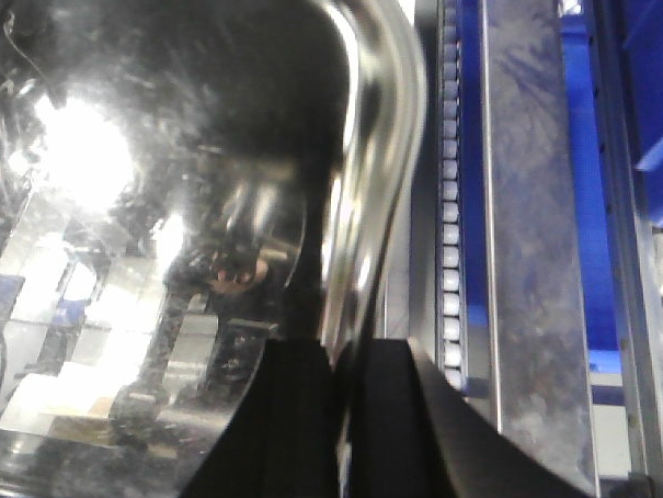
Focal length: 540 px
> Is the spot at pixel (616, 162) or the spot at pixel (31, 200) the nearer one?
The spot at pixel (31, 200)
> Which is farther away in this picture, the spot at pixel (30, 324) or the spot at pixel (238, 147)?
The spot at pixel (30, 324)
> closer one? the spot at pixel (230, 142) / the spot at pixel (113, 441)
The spot at pixel (230, 142)
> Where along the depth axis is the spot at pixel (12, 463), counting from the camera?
0.263 metres
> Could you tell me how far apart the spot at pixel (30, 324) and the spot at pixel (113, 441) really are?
0.067 metres
